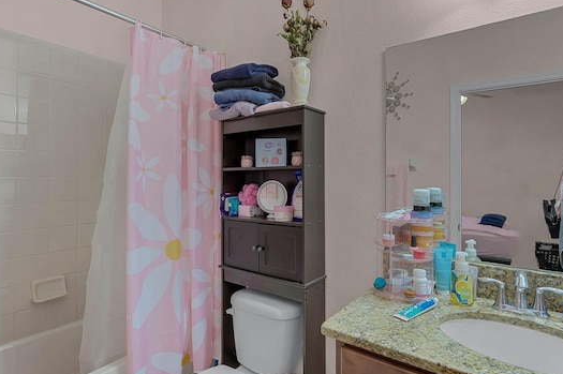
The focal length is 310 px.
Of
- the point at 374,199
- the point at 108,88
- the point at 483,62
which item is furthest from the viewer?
the point at 108,88

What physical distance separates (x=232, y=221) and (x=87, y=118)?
124 cm

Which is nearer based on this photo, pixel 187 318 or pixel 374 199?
pixel 374 199

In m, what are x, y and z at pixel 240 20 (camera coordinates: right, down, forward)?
(-0.24, -0.99, 1.83)

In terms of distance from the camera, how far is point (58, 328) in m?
1.88

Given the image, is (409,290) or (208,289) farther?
(208,289)

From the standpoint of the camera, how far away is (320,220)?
4.79 ft

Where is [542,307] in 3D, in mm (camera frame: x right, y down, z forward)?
(815, 374, 936)

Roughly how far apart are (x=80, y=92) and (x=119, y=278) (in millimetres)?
1211

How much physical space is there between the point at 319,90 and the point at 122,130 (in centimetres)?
97

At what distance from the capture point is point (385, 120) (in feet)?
4.26

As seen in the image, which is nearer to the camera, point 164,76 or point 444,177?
point 444,177

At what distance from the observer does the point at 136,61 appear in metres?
1.46

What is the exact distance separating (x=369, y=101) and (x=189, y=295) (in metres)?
1.35

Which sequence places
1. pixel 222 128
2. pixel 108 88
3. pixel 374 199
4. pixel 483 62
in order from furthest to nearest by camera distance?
pixel 108 88 > pixel 222 128 > pixel 374 199 > pixel 483 62

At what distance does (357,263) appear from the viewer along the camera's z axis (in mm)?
1402

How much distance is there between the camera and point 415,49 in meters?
1.22

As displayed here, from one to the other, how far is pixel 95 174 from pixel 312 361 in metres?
1.74

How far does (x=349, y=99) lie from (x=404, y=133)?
1.02 feet

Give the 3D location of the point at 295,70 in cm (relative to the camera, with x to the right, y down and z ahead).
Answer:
(7, -54, 141)

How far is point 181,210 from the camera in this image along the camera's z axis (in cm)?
165

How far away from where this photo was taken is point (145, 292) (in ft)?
4.83

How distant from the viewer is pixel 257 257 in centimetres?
152
